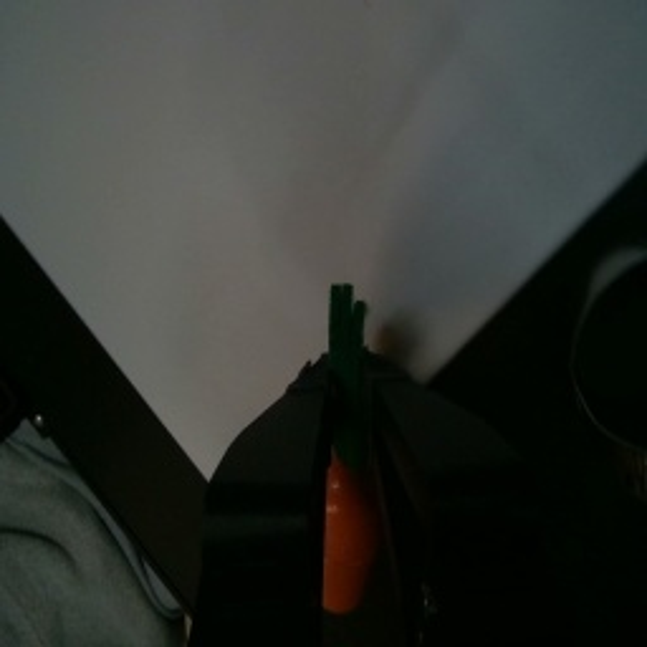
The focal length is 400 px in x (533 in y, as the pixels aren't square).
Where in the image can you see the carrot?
[347,526]

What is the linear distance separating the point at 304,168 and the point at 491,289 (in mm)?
80

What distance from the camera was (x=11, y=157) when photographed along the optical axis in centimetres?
22.1

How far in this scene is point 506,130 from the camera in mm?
131

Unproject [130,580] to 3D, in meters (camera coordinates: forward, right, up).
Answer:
(0.390, -0.194, -0.192)

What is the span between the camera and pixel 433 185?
5.66 inches

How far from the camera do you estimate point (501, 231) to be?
5.49 inches

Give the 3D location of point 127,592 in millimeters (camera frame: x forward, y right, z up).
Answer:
(391, -197, -203)

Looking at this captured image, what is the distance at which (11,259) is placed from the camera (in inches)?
9.66

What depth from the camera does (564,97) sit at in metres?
0.123

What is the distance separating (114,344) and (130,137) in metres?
0.092

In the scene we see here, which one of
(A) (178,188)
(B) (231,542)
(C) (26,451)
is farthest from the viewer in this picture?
(C) (26,451)

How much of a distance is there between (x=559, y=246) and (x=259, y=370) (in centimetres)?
13.3

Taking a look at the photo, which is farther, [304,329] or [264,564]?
[304,329]

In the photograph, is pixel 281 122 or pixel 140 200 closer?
pixel 281 122

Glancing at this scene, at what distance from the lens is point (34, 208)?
0.225m

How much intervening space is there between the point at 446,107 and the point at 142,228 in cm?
15.0

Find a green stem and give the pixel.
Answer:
[344, 317]

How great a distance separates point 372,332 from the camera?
16.8cm
